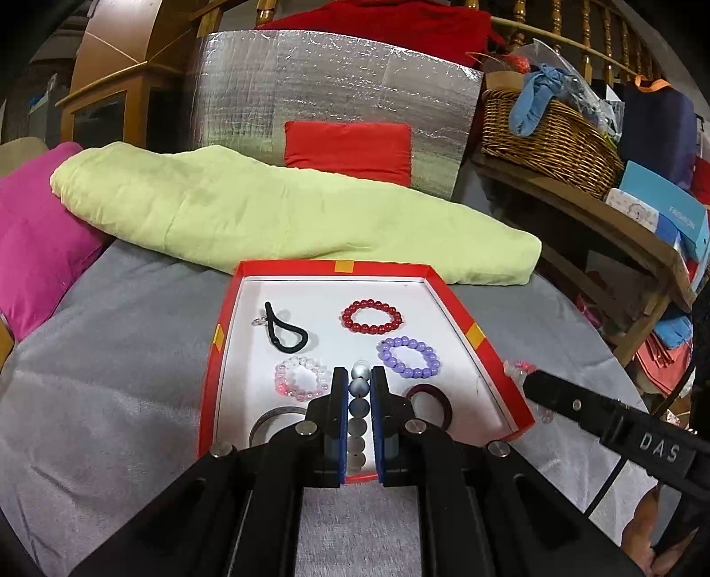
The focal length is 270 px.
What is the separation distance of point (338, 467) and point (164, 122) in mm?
1023

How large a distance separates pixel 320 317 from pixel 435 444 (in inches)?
9.26

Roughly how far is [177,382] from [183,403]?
24 millimetres

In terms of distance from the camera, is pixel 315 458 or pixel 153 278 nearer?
pixel 315 458

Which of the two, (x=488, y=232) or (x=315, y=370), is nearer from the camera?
(x=315, y=370)

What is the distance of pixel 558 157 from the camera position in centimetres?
46.7

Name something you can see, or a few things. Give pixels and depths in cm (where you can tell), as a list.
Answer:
- silver foil panel (337, 84): 66.4 cm
- black hair tie (284, 331)
- silver bangle (271, 424)
- red cushion (349, 149): 73.9 cm
- white floor (325, 310): 30.5 cm
- magenta cushion (40, 249)

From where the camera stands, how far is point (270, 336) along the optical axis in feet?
0.833

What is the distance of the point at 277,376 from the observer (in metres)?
0.221

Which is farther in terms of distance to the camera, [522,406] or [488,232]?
[488,232]

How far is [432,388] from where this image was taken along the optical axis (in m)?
0.230

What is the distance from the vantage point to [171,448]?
0.493 feet

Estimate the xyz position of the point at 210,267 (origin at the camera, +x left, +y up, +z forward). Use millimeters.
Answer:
(205, 53, 346)

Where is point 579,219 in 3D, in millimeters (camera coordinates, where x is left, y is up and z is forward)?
(-528, 200, 452)

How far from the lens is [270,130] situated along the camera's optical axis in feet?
2.410

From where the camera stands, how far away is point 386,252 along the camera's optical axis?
1.281ft

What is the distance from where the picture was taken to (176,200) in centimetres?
28.6

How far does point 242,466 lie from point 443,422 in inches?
7.25
